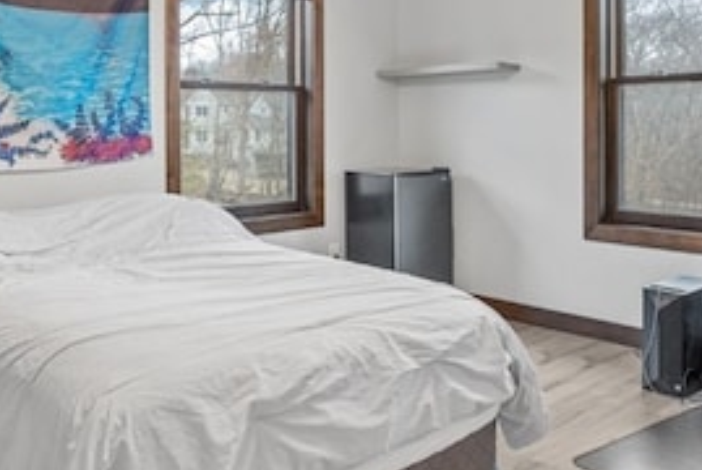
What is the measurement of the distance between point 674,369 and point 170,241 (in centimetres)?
224

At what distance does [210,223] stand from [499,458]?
5.00ft

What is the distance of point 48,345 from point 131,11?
7.37 ft

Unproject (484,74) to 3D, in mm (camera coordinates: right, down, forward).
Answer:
(787, -986, 4529)

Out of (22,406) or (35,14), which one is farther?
(35,14)

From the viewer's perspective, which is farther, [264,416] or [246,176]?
[246,176]

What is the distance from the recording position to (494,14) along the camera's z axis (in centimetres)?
445

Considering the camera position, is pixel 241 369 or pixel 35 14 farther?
pixel 35 14

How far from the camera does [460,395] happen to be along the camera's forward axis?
7.41ft

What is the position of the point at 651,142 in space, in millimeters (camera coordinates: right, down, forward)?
(1552, -509, 4060)

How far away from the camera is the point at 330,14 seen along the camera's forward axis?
4.53 m

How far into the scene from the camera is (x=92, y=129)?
11.4 ft

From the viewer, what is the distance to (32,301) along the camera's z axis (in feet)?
7.23

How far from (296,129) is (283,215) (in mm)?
536

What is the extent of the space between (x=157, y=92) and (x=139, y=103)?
0.13m

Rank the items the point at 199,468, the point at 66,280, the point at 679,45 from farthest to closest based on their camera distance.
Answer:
the point at 679,45
the point at 66,280
the point at 199,468

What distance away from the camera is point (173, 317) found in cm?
208

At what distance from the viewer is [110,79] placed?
352cm

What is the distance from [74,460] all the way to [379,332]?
85 centimetres

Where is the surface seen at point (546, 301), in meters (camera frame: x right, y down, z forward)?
(1.08, 0.35, 4.45)

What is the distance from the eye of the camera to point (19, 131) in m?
3.25

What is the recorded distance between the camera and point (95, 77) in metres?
3.46

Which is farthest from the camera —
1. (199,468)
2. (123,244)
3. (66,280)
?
(123,244)
